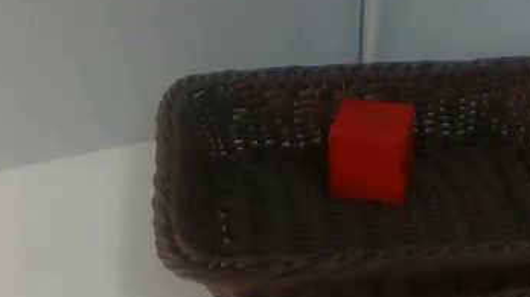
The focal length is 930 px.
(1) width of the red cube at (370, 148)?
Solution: Approx. 5.4 cm
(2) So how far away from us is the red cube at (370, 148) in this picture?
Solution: Approx. 59.1 cm
